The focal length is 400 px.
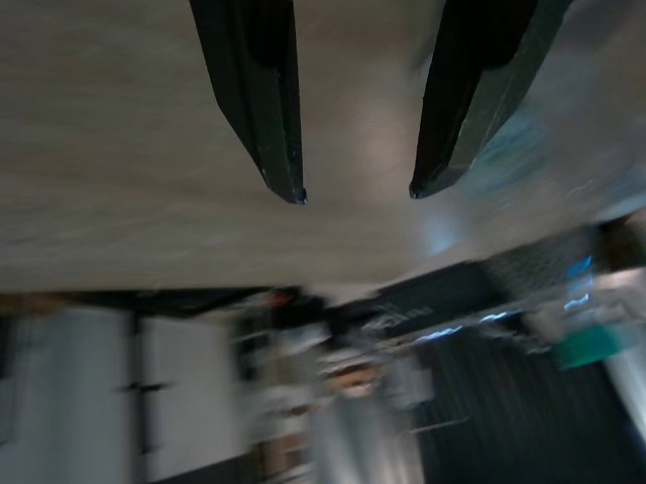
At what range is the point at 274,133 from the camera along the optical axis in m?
0.077

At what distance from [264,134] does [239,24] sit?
21 mm

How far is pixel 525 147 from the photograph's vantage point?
0.750 feet

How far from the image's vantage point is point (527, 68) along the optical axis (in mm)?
65

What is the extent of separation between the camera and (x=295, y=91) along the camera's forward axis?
0.255ft

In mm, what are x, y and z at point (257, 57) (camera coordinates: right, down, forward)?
(-10, -31, 63)

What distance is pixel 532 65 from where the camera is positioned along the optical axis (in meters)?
0.065

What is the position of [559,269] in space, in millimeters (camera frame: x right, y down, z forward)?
(130, 12, 215)

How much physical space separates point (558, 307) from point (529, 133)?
101mm

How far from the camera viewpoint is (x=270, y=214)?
0.409 m

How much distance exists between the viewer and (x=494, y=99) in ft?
0.225

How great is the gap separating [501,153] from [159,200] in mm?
272

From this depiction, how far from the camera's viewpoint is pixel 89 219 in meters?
0.352

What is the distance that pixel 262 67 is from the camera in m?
0.064

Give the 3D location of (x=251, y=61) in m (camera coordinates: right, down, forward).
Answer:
(-0.011, -0.030, 0.063)

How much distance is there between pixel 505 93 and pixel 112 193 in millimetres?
326

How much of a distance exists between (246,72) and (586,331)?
0.222 metres
